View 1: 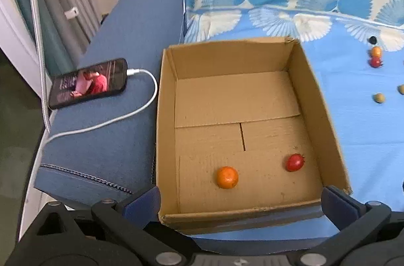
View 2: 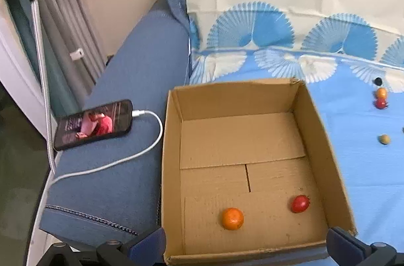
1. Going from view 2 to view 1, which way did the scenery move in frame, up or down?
Up.
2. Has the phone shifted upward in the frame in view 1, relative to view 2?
Yes.
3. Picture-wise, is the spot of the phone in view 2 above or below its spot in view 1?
Below.
